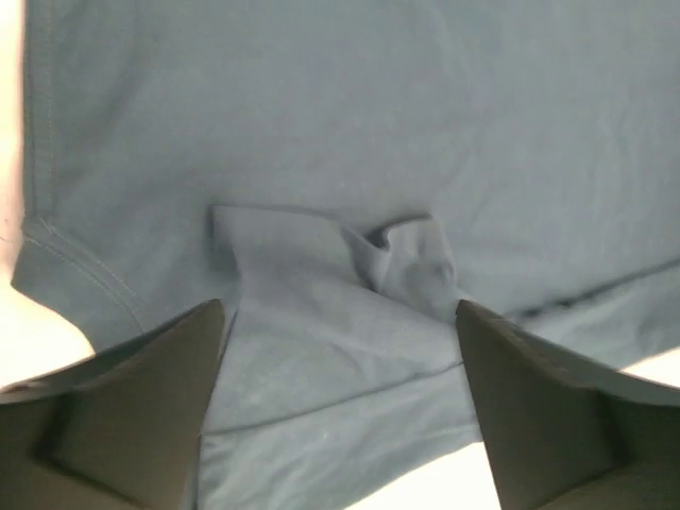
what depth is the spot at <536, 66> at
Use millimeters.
311 millimeters
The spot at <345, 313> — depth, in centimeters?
27.0 centimeters
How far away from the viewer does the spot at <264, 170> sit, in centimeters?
23.7 centimeters
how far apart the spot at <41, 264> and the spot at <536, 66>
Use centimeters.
34.3 centimeters
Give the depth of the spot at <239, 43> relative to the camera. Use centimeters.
21.8 centimeters
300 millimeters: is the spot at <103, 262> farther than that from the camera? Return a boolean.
False
